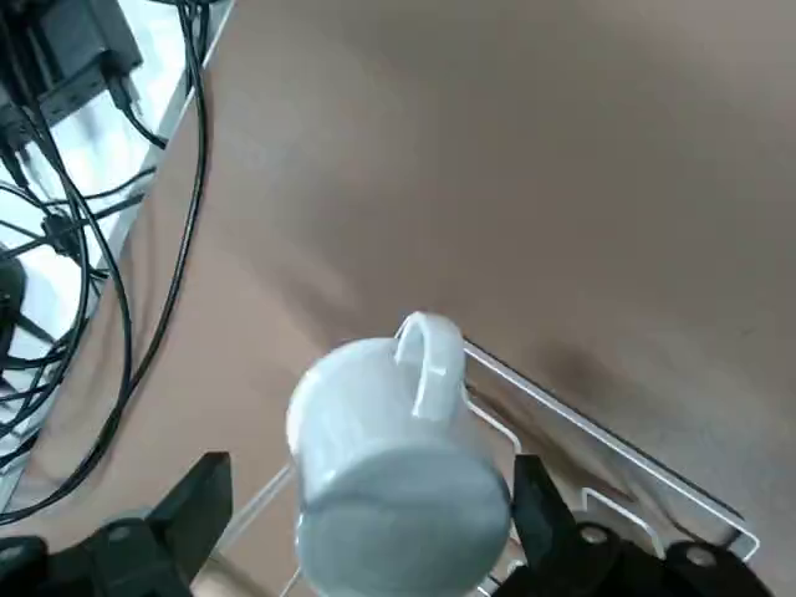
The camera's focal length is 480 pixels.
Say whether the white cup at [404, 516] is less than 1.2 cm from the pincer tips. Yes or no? no
